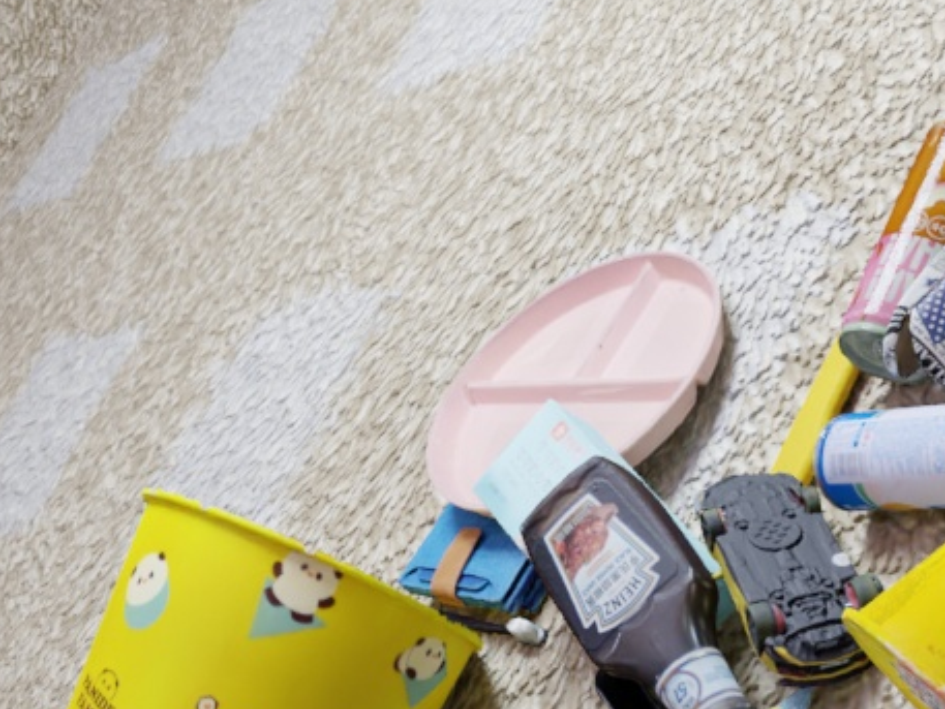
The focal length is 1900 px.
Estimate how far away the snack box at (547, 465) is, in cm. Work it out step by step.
Opposite edges: (547, 400), (712, 576)
Actual span ≈ 14.0 cm
Apparent span = √((712 − 547)² + (576 − 400)²) = 241 px
Depth = focal length × actual span ÷ apparent span = 1900 × 14.0 ÷ 241 = 110.4 cm
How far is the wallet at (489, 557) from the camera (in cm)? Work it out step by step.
Opposite edges: (421, 542), (541, 605)
Actual span ≈ 8.9 cm
Apparent span = √((541 − 421)² + (605 − 542)²) = 136 px
Depth = focal length × actual span ÷ apparent span = 1900 × 8.9 ÷ 136 = 124.3 cm
